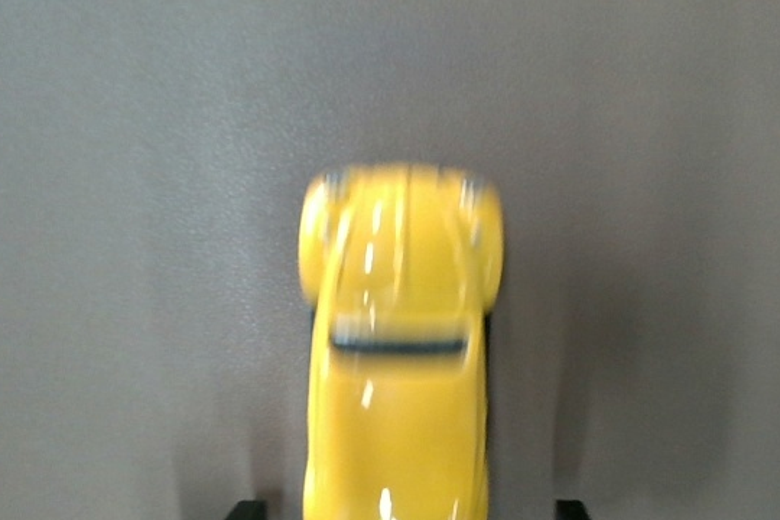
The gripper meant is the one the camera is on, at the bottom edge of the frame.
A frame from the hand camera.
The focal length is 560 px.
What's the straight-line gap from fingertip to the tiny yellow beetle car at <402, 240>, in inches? 3.5 in
